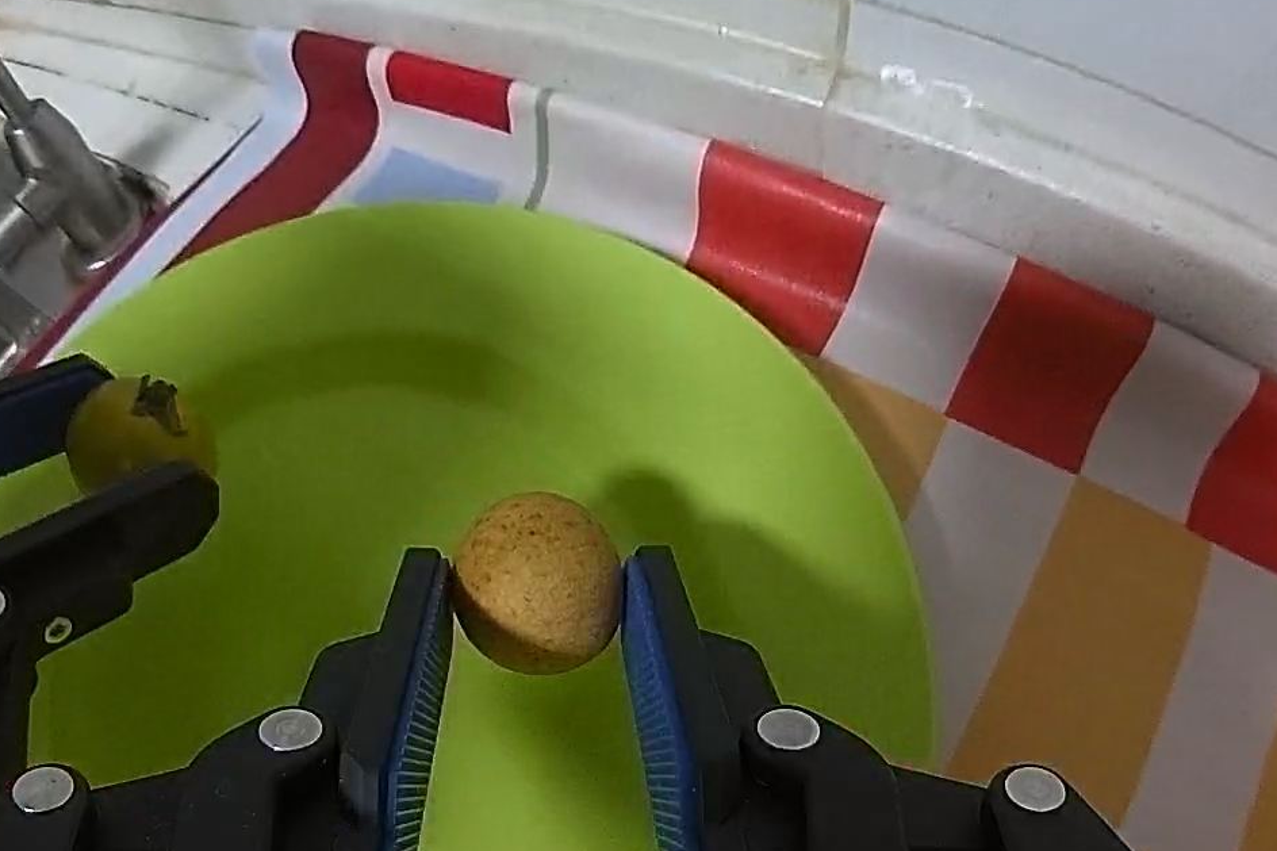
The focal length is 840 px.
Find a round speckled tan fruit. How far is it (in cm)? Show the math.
Pixel: (535, 562)
Opposite edges: (537, 493), (537, 673)
Size in pixels = 673 - 493 = 180 px
Real size: about 2.5 cm
Depth = focal length * real size / size in pixels = 840 * 2.5 / 180 = 11.7 cm
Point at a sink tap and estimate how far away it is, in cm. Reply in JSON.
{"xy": [68, 183], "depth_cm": 23.8}
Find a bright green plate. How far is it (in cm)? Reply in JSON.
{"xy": [399, 365], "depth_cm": 18.3}
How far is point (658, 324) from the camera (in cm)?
16.3
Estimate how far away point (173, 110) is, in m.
0.28
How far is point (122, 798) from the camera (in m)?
0.07
